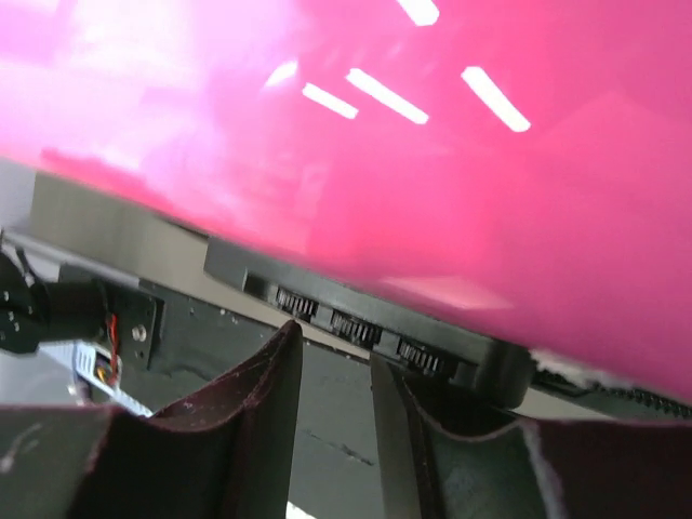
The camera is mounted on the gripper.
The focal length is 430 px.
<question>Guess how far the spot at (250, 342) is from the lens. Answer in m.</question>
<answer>0.332 metres.</answer>
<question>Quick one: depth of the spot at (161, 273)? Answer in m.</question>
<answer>0.400 metres.</answer>
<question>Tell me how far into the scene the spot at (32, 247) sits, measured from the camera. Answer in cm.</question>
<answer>55.8 centimetres.</answer>
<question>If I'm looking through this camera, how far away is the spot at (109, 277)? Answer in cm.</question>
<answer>44.8 centimetres.</answer>
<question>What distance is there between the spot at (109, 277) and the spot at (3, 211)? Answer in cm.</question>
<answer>33.1 centimetres.</answer>
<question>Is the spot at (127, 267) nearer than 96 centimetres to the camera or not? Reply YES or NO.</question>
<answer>YES.</answer>
